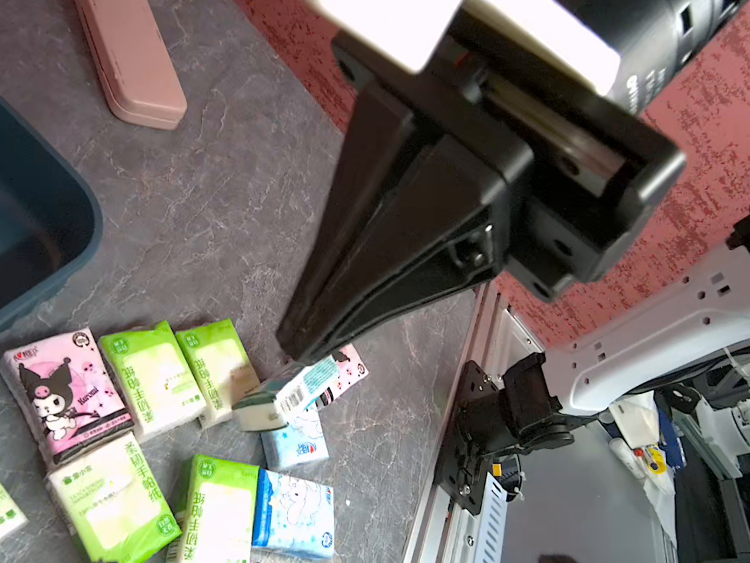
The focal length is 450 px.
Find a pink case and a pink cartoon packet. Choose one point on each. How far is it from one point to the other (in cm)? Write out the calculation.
Pink case: at (132, 61), depth ≈ 43.6 cm
Pink cartoon packet: at (57, 378), depth ≈ 28.5 cm
Offset in the image plane ≈ 27.2 cm
Depth offset = 43.6 - 28.5 = 15.1 cm
Total distance = sqrt(offset in the image plane^2 + depth offset^2) = sqrt(27.2^2 + 15.1^2) = 31.1 cm
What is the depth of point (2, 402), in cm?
28.8
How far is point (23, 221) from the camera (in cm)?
33.7
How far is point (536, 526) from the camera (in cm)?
58.9
